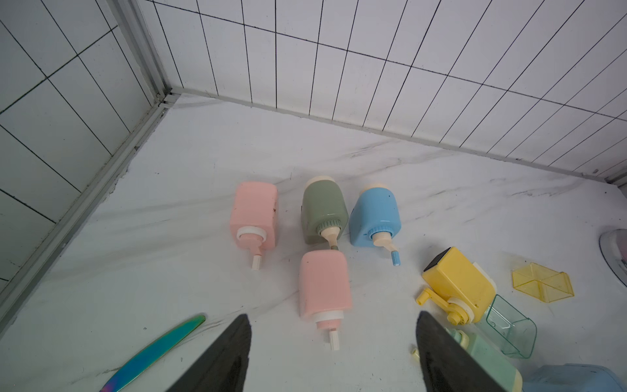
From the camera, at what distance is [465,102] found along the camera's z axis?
1.549 feet

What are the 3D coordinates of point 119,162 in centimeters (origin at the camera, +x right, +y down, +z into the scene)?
(-35.5, -5.5, 38.0)

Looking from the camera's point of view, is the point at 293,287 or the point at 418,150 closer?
the point at 293,287

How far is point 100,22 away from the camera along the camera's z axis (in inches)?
13.94

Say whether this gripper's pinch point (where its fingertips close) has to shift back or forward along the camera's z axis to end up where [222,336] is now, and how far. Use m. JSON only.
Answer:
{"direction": "back", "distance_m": 0.017}

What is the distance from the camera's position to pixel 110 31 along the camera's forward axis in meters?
0.37

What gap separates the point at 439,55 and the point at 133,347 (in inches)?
23.70

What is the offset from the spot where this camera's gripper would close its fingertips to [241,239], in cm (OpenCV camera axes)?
(-9.9, -0.3, 16.7)

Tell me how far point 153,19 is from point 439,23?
1.663 ft

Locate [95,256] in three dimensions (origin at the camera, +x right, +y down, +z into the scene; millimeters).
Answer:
(-287, 70, 275)

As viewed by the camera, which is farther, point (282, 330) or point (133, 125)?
point (133, 125)

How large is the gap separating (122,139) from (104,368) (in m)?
0.36

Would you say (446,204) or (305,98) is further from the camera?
(305,98)

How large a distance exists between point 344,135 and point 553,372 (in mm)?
460

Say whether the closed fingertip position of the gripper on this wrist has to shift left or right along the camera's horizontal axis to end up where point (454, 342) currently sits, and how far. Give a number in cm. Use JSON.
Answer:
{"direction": "right", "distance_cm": 4.4}

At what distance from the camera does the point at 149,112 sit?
0.46 m

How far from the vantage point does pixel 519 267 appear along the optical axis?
0.39 metres

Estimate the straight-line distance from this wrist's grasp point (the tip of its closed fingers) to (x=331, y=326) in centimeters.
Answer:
16.3

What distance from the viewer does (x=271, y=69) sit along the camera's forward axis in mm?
451

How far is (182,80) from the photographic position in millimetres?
483

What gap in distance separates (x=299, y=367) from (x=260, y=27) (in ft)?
1.64

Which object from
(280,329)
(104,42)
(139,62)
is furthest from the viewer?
(139,62)

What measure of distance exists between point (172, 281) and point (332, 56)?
0.43 meters

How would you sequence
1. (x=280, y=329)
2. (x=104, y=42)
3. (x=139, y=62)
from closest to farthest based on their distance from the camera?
(x=280, y=329) → (x=104, y=42) → (x=139, y=62)

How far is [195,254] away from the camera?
299 mm

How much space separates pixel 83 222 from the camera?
0.971ft

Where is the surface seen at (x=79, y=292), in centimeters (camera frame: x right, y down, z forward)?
(-28.3, 10.3, 25.4)
